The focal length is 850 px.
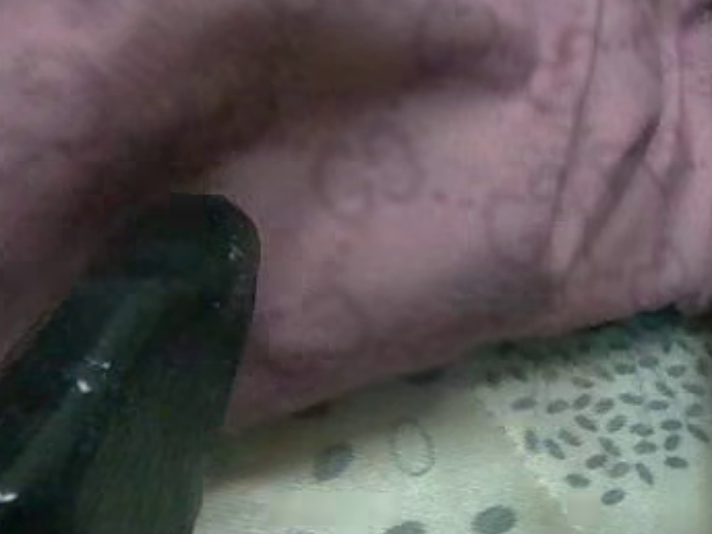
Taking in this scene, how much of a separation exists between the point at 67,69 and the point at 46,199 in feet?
0.04

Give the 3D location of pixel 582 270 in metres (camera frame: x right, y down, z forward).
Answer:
(0.039, 0.001, 0.141)

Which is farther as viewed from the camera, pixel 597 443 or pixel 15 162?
pixel 597 443

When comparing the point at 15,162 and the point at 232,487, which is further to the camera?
the point at 232,487

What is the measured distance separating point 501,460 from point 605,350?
3.6 centimetres

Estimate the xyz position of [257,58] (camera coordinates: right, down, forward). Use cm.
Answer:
(-1.1, -2.3, 9.5)

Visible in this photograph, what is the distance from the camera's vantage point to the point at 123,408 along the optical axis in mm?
67

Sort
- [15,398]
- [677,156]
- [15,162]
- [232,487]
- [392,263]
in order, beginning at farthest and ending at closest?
[677,156]
[232,487]
[392,263]
[15,162]
[15,398]

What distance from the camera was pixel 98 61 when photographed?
0.09 meters

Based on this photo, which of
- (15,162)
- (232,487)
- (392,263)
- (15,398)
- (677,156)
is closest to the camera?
(15,398)

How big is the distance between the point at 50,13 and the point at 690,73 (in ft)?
0.46

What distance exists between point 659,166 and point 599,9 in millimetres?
39

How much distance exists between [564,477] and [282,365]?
63 mm

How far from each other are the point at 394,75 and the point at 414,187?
16 millimetres

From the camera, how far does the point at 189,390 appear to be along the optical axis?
81mm

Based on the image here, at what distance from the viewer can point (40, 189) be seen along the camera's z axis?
8.8cm

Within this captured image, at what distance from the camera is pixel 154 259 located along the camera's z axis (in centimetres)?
8.2

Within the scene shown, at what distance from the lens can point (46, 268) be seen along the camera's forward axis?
94 mm

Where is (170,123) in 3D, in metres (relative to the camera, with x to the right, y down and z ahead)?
(-0.019, -0.015, 0.092)

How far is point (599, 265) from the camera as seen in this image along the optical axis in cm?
14.5

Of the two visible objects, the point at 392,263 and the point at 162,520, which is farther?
the point at 392,263

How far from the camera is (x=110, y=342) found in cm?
6.9

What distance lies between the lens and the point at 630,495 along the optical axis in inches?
6.11
